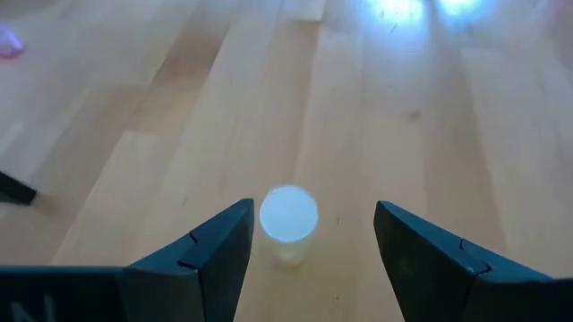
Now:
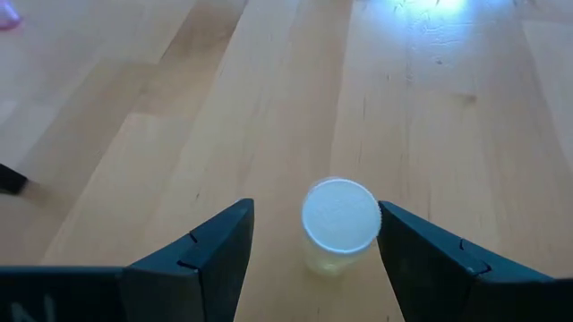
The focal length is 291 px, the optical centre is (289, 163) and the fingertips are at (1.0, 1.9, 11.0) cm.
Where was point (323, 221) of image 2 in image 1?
[275, 220]
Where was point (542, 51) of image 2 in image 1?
[476, 74]
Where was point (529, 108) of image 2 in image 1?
[462, 124]
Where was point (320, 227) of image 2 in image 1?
[274, 225]
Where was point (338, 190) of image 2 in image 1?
[284, 195]
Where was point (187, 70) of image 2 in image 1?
[174, 92]
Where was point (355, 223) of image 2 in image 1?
[296, 221]
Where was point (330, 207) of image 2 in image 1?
[278, 209]
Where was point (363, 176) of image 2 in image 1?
[321, 185]
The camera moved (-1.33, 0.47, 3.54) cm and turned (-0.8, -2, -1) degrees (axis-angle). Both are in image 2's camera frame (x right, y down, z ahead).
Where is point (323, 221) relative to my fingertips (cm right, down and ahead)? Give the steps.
In image 1: (275, 220)
Lens distortion: small
With the camera's turn undone = (275, 220) rotated by (0.8, 2, 1) degrees = (284, 216)
Parallax in x = 284 - 323 = -39 px
Pixels from centre = 284 - 289 = -5 px
Depth = (focal length × move right - pixels from centre × move ahead) / parallax = (291 × (-1.33) - (-5) × 3.54) / (-39) = (-387.03 - (-17.7)) / (-39) = -369.33 / (-39) = 9.5 cm
Right of the camera = (x - centre x) × depth / focal length = (323 - 289) × 9.5 / 291 = 1.1 cm
Down from the camera = (y - centre y) × depth / focal length = (221 - 163) × 9.5 / 291 = 1.9 cm
From the fingertips = (right, down, depth) - fingertips = (1.1, 1.9, 9.5) - (1.0, 1.9, 11.0) = (0.1, 0.0, -1.5) cm
Would the fingertips close on that exact spot? yes
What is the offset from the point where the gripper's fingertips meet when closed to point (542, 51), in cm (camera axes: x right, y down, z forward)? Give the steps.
In image 1: (476, 74)
Lens distortion: small
With the camera's turn undone = (476, 74) rotated by (0.8, 2, 1) degrees = (493, 71)
Parallax in x = 493 - 542 = -49 px
Pixels from centre = 493 - 289 = 204 px
Depth = (focal length × move right - pixels from centre × move ahead) / parallax = (291 × (-1.33) - 204 × 3.54) / (-49) = (-387.03 - 722.16) / (-49) = -1109.19 / (-49) = 22.6 cm
Right of the camera ≈ 19.9 cm
Down from the camera ≈ -8.9 cm
From the fingertips = (right, down, depth) - fingertips = (19.9, -8.9, 22.6) - (1.0, 1.9, 11.0) = (18.9, -10.8, 11.6) cm
Would the fingertips close on that exact spot? no
